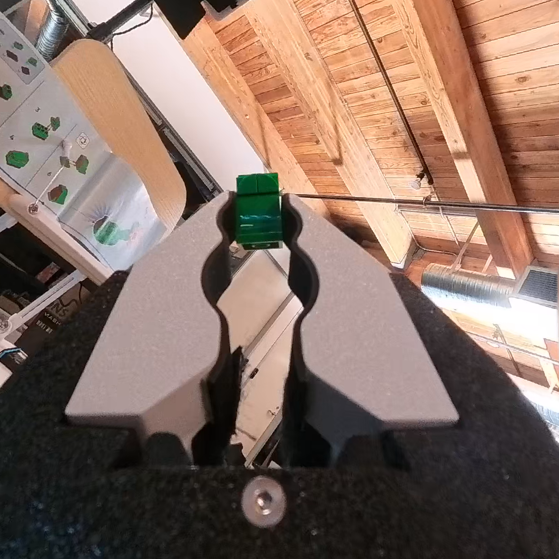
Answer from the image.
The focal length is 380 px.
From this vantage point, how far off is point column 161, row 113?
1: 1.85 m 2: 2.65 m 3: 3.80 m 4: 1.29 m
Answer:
3
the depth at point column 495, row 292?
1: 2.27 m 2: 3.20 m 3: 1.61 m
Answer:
2
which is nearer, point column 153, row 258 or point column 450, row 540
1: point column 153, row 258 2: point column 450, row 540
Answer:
2
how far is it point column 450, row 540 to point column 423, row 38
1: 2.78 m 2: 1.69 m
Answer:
1
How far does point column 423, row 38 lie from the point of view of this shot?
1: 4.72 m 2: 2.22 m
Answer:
2
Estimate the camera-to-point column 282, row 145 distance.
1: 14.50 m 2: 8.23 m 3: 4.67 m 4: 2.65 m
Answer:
3
